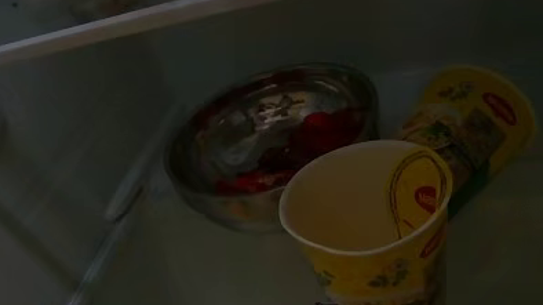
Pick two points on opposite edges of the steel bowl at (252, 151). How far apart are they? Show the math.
Physical size: about 17.1 cm
Endpoints: (191, 205), (347, 69)
Size in the image = sqrt((347 - 191)^2 + (205 - 69)^2) = 207 px
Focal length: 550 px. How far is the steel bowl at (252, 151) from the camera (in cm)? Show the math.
Depth = focal length * physical size / size in the image = 550 * 17.1 / 207 = 45.4 cm
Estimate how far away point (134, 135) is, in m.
0.536
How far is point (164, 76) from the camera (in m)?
0.564
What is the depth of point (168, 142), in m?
0.453
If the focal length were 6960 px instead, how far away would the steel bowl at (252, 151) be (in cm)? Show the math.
Depth = focal length * physical size / size in the image = 6960 * 17.1 / 207 = 575.0 cm
